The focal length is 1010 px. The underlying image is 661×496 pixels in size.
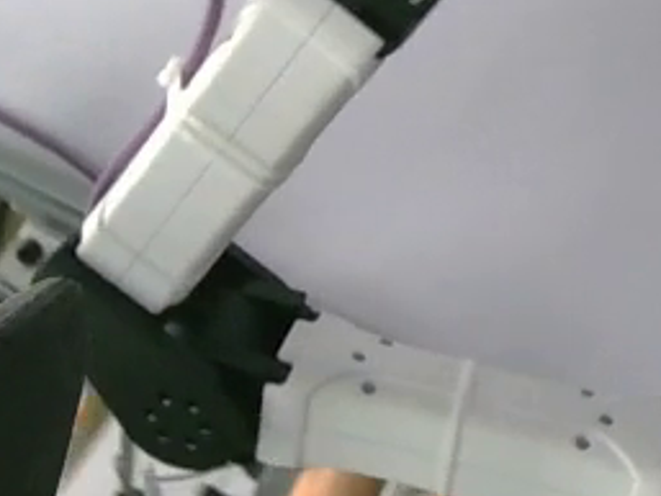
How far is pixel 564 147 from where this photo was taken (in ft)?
2.442

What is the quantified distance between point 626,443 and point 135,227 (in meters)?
0.241

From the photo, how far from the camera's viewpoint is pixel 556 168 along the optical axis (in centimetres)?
75.5

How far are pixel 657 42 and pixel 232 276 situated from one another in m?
0.361

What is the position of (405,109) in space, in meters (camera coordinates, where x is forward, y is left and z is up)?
(0.768, -0.058, 0.107)

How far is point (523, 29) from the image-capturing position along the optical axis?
706mm

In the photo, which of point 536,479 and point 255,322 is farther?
point 255,322

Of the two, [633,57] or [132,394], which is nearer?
[132,394]

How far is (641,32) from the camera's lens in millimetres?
681

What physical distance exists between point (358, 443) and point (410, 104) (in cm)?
34.9

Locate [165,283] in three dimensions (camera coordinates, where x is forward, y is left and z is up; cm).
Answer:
(45.8, 7.2, -1.5)

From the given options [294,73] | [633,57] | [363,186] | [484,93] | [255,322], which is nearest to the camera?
[294,73]

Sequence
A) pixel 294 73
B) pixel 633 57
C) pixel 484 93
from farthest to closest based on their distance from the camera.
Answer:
pixel 484 93, pixel 633 57, pixel 294 73

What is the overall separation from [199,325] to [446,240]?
1.223ft

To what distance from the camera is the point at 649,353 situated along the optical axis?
32.10 inches

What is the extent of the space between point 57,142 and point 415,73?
311mm

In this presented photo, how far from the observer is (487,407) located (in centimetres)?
47.5

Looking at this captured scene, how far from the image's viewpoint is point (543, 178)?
762 mm

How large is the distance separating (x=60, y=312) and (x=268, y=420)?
352mm

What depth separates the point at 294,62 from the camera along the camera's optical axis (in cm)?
38.4

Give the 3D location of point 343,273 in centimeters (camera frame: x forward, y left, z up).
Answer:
(86.4, -1.2, -2.1)

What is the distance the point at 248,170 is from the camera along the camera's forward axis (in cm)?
41.8

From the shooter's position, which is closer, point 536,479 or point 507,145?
point 536,479
